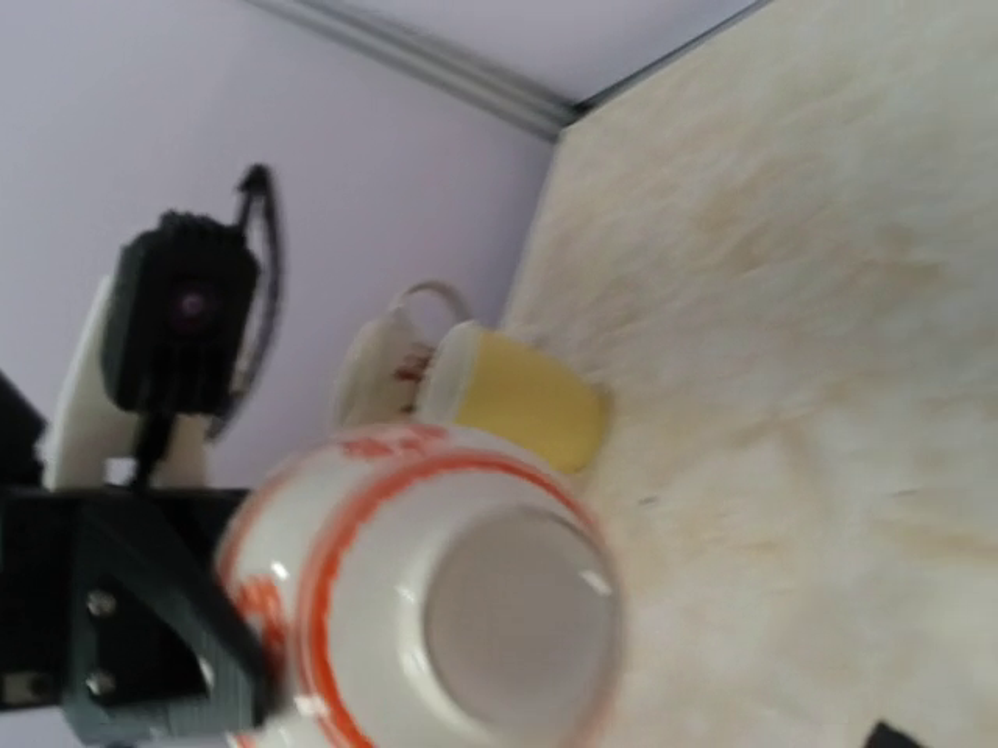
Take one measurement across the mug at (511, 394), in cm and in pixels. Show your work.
Actual size ≈ 12.1 cm
Edge pixels: (431, 366), (606, 428)
Size in pixels = √((606 - 431)² + (428 - 366)²) = 186 px
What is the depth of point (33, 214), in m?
0.608
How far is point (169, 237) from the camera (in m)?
0.193
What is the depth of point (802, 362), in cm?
35.6
